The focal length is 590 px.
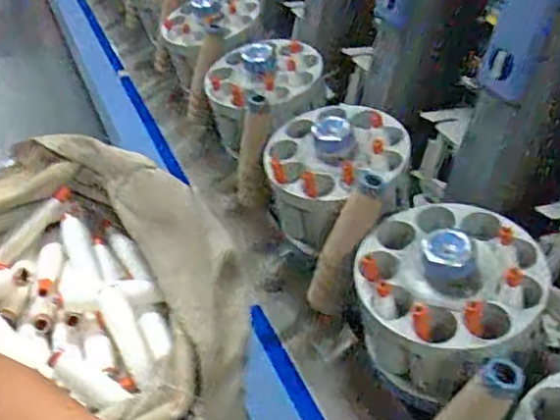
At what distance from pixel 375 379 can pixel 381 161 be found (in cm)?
65.2

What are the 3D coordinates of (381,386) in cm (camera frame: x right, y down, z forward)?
(25.1, 43.5, 148.8)

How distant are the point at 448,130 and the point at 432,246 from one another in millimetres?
425

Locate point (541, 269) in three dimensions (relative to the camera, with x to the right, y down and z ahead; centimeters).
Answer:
(35.6, 8.1, 83.3)

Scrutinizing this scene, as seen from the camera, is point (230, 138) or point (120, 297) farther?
point (230, 138)

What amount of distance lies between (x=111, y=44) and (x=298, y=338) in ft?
5.53

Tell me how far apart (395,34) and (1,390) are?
122.7cm

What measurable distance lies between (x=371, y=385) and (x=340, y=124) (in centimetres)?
73.0

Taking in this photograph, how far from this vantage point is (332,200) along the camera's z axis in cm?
103.2

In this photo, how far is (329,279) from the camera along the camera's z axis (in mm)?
1114

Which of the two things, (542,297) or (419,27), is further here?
(419,27)

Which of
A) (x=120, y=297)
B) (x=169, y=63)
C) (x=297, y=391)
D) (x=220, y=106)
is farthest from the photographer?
(x=169, y=63)

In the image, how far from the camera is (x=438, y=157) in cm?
125.0

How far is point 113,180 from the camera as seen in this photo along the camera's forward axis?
86.8 centimetres

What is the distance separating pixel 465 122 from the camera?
1.17m

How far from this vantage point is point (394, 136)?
3.538 ft

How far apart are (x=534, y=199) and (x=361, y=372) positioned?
2.053ft

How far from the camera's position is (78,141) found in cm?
89.0

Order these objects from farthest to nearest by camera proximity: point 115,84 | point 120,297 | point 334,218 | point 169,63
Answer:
point 115,84
point 169,63
point 334,218
point 120,297

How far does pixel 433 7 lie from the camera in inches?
47.15

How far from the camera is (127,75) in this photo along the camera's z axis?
246.5cm

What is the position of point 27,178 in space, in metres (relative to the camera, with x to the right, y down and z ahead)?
(-0.411, -0.052, 0.948)

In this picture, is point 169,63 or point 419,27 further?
point 169,63
